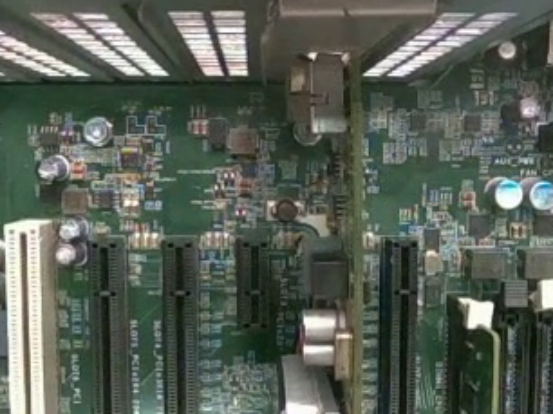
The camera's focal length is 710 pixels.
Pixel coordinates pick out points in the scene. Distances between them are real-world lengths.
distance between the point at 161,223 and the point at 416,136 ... 3.0 in
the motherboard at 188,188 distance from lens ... 7.9 in
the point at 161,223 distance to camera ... 7.9 in
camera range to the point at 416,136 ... 7.9 in
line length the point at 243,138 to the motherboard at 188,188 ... 0.8 in
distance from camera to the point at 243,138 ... 7.8 in
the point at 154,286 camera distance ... 7.9 in
